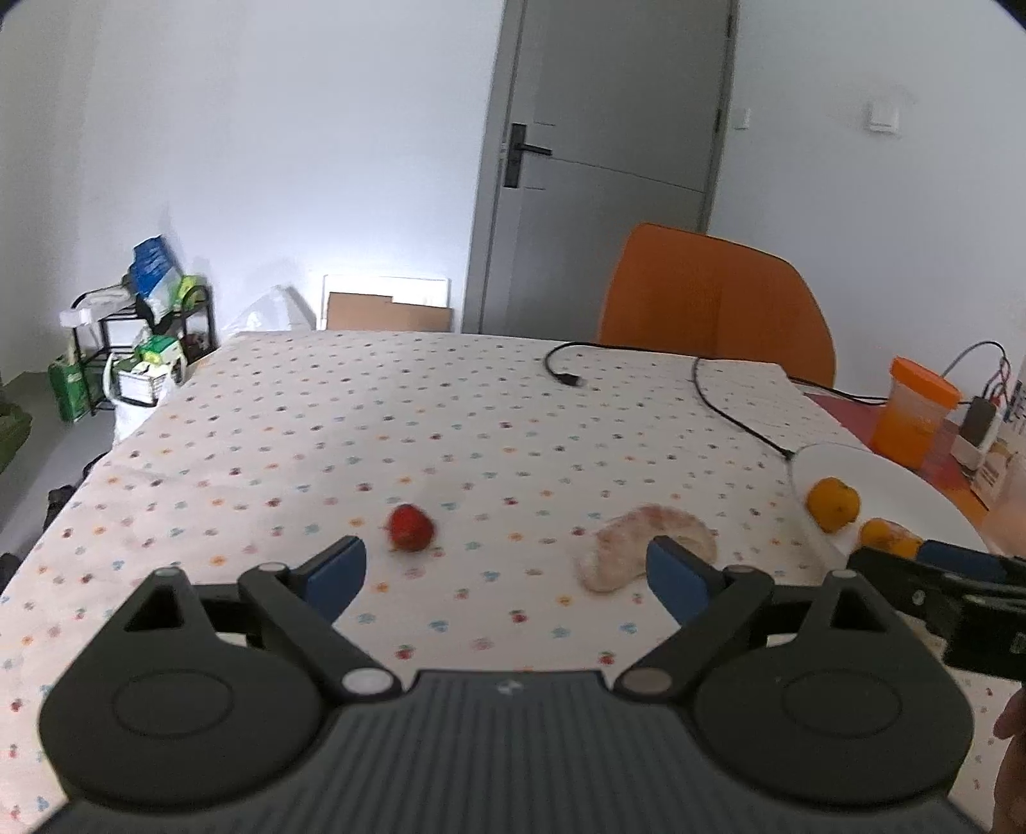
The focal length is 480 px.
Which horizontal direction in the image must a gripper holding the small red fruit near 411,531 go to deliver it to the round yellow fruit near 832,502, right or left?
Right.

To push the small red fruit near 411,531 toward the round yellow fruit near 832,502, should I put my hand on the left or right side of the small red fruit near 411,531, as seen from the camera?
Left.

